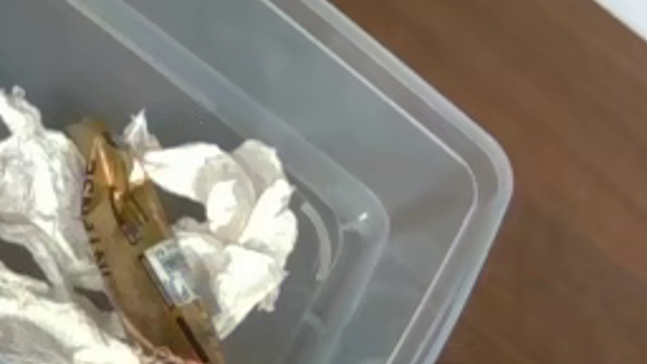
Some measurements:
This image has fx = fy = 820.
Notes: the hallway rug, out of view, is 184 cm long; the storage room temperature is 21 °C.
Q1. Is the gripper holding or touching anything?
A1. No gripper is visible

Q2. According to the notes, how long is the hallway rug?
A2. The hallway rug is 184 cm long.

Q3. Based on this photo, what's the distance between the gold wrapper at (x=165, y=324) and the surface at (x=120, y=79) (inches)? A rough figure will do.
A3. 5

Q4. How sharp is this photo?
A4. Somewhat blurry and low resolution

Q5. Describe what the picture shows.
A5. A clear plastic container on a brown wood-look surface holds crumpled white paper or tissue and a shiny gold wrapper with dark lettering.

